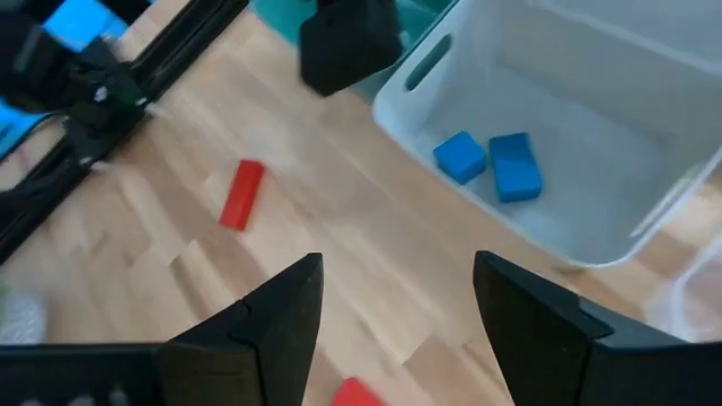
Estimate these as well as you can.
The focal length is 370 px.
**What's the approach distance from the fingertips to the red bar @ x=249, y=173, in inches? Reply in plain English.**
Along the tool axis, the red bar @ x=249, y=173 sits beyond the tool tip by 11.0 inches.

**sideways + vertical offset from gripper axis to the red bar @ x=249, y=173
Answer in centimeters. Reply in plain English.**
The alignment correction needed for the red bar @ x=249, y=173 in gripper coordinates is 13.8 centimeters to the left and 5.0 centimeters down.

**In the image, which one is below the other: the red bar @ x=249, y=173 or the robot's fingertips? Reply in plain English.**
The robot's fingertips appear below the red bar @ x=249, y=173 in the image.

